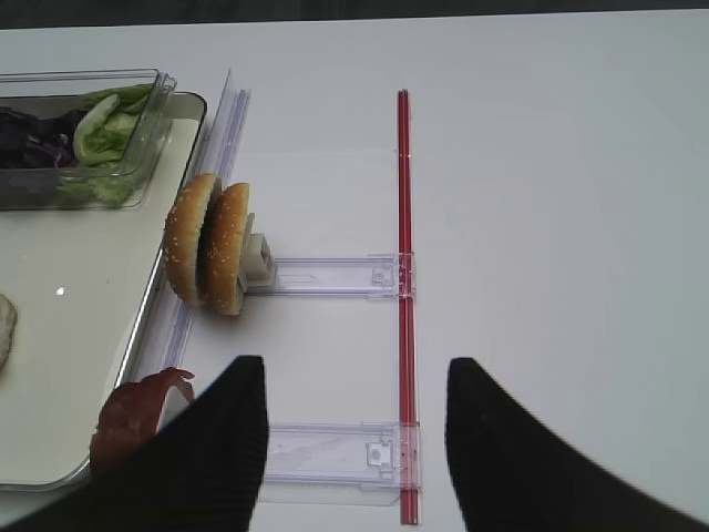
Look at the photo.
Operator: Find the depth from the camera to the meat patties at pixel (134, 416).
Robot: 292 mm
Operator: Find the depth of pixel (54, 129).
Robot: 514 mm
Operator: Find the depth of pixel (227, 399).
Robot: 95 mm
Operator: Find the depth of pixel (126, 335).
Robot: 392 mm
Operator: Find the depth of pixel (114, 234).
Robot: 451 mm
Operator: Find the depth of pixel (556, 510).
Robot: 65 mm
